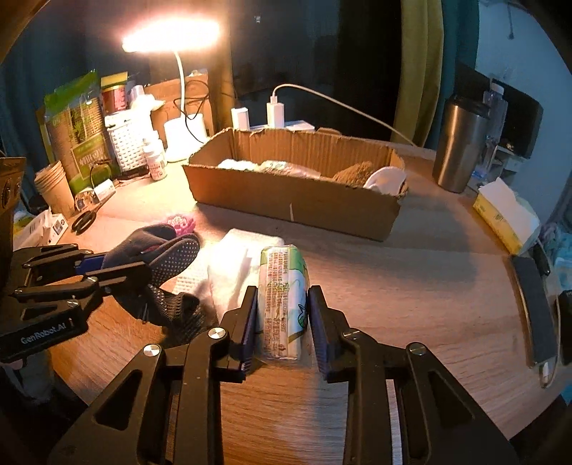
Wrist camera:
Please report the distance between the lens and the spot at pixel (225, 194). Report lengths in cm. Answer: 26.1 cm
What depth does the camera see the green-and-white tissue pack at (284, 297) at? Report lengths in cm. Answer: 10.5 cm
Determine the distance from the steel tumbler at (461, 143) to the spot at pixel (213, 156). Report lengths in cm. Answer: 39.5 cm
